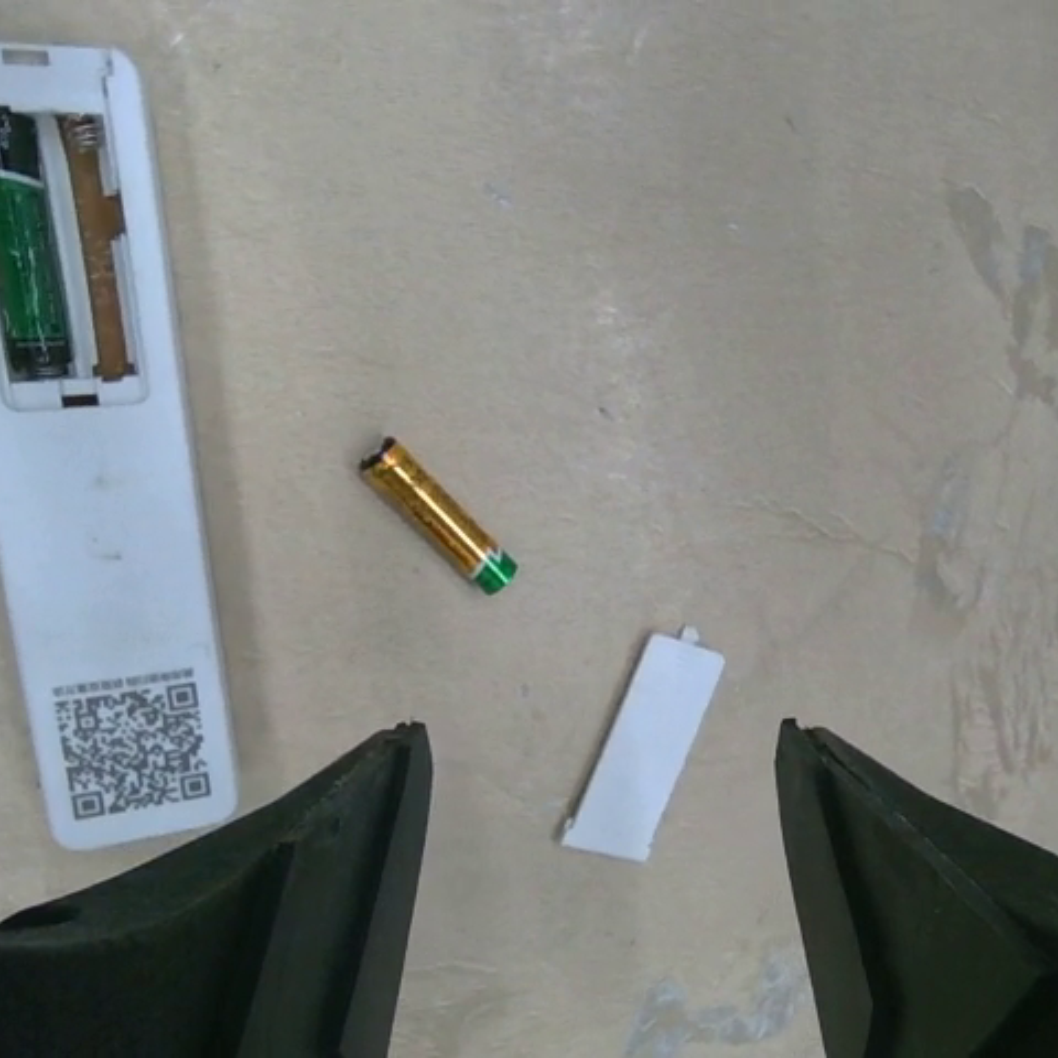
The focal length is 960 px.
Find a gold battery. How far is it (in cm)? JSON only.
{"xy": [395, 474], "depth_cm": 20.9}
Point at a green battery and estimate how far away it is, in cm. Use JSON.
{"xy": [5, 148], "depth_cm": 16.1}
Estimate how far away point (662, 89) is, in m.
0.22
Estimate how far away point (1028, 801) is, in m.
0.32
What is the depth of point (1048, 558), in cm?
29.6
